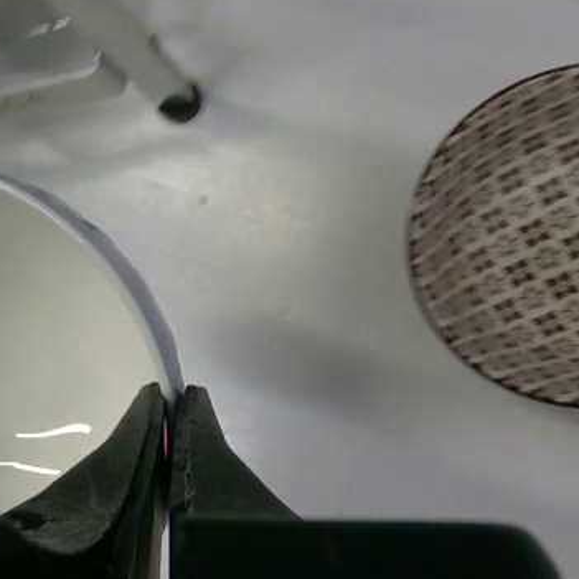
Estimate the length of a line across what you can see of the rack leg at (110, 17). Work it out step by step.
Real size ≈ 1.8 cm
Edges: (89, 39), (123, 5)
Size in pixels = √((123 - 89)² + (39 - 5)²) = 48 px
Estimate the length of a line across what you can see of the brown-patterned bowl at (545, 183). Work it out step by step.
Real size ≈ 11.4 cm
Edges: (560, 70), (560, 403)
Size in pixels = 403 - 70 = 333 px
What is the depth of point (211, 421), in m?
0.119
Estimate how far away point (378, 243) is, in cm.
30.4
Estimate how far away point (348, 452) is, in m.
0.310
